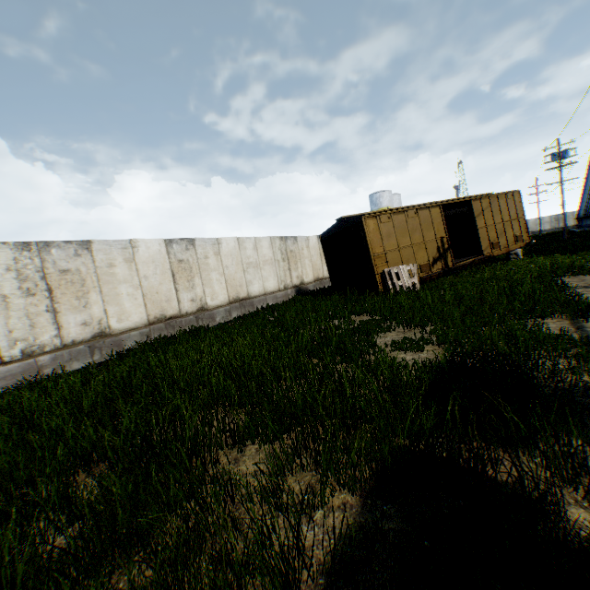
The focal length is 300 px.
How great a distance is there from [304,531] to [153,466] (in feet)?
5.26

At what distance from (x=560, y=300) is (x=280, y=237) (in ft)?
40.3

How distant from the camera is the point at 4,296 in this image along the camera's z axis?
23.8 feet

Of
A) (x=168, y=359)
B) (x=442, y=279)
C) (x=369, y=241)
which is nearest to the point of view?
(x=168, y=359)

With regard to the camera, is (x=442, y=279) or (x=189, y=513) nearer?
(x=189, y=513)

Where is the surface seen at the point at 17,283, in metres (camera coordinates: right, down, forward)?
(-7.04, -0.29, 7.47)

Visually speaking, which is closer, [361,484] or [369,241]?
[361,484]

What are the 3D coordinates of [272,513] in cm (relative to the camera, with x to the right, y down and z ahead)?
(-18, 176, 237)

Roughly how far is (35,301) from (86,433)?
5.79m

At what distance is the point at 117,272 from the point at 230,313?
189 inches

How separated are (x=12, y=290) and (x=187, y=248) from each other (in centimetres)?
535

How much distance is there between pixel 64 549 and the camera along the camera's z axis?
2.04 m

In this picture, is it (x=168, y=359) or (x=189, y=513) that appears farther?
(x=168, y=359)

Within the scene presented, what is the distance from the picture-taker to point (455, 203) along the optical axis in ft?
59.5

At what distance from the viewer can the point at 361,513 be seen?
2334 mm

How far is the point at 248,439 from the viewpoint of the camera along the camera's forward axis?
3625 mm

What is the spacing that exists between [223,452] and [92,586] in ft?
5.49

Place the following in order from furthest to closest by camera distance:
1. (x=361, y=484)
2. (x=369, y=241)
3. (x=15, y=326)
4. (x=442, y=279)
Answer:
(x=442, y=279) → (x=369, y=241) → (x=15, y=326) → (x=361, y=484)

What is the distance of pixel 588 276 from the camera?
10.2m

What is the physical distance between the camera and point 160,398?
4891 mm

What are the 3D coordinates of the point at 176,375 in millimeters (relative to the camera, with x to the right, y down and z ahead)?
(-2155, 1468, 5367)

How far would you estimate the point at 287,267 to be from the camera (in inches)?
658

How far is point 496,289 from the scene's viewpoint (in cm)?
823
